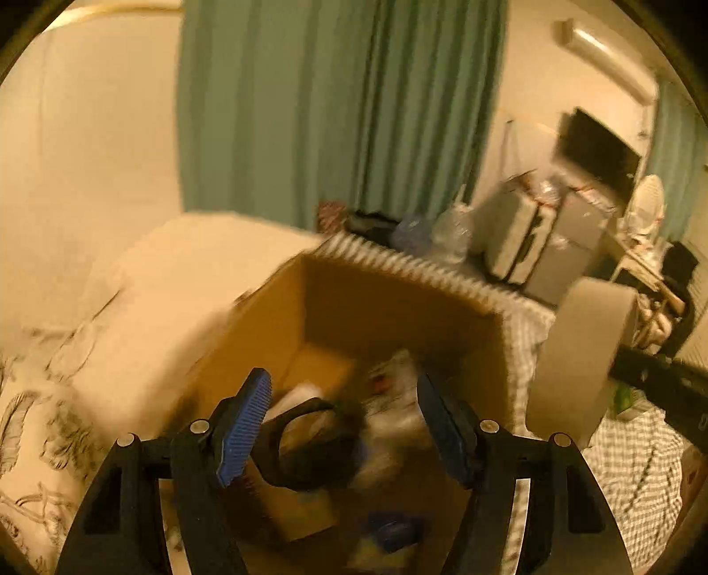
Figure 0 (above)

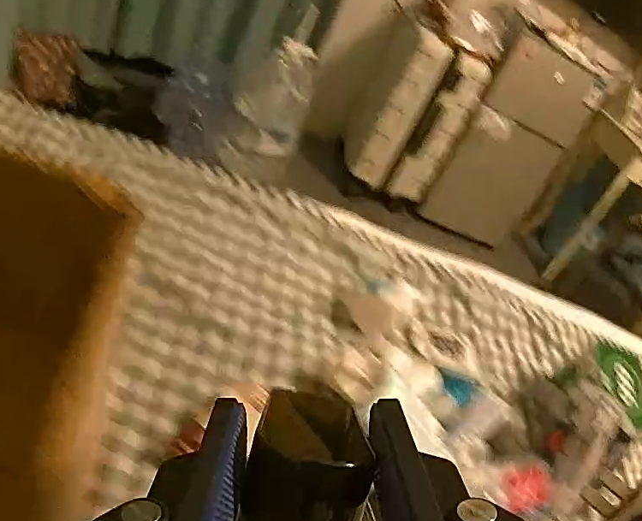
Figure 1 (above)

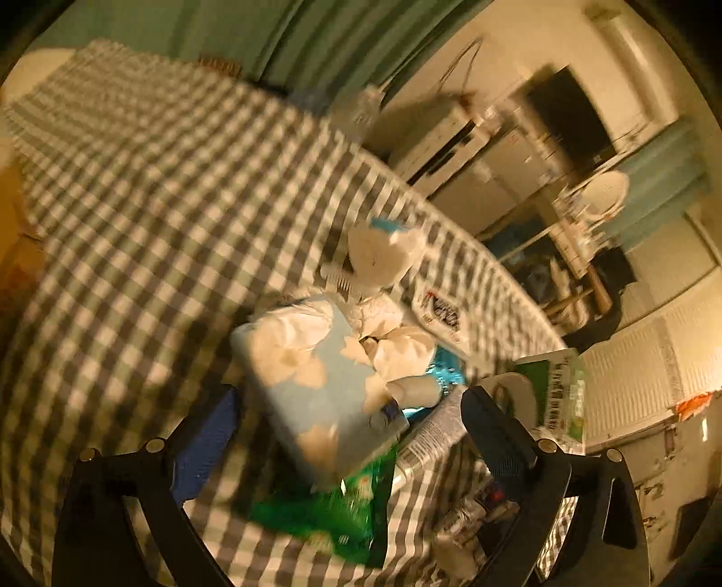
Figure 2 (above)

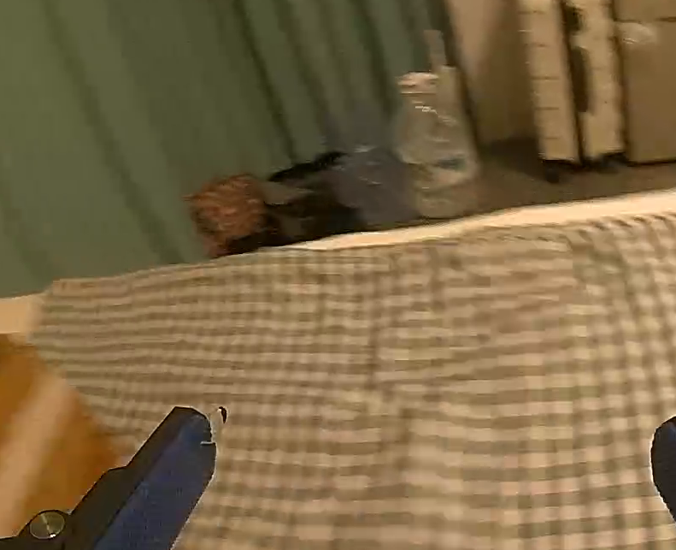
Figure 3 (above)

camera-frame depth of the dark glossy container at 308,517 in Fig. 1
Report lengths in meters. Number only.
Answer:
0.101
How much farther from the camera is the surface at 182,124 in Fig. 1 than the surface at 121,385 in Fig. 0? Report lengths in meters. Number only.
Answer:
1.317
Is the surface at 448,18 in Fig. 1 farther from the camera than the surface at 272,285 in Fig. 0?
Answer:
Yes
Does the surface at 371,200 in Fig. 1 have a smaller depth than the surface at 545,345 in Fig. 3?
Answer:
No
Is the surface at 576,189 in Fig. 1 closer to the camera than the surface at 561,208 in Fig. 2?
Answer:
No
